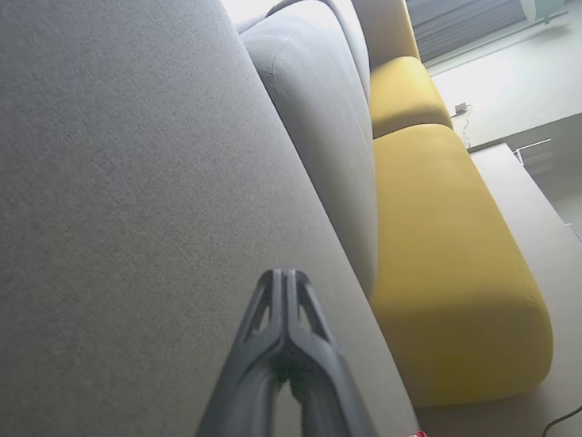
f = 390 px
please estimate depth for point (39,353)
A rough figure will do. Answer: Around 15 cm.
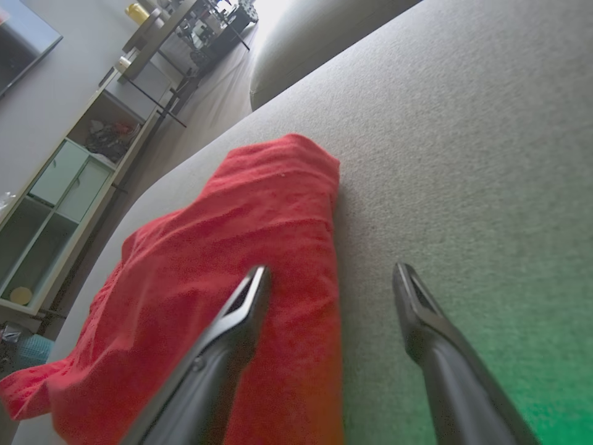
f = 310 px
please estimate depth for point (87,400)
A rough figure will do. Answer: Around 12 cm.
